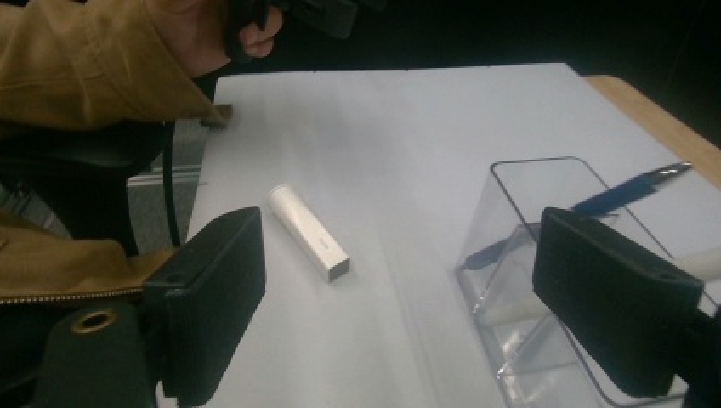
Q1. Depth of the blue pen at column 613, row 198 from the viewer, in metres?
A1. Estimated at 0.19 m.

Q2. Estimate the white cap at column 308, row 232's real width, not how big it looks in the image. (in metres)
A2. Maybe 0.02 m.

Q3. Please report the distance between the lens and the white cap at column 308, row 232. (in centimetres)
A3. The white cap at column 308, row 232 sits about 28 cm away.

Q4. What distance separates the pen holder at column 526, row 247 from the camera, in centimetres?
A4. Around 18 cm.

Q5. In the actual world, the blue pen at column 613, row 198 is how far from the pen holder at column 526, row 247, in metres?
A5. Straight line: 0.06 m.

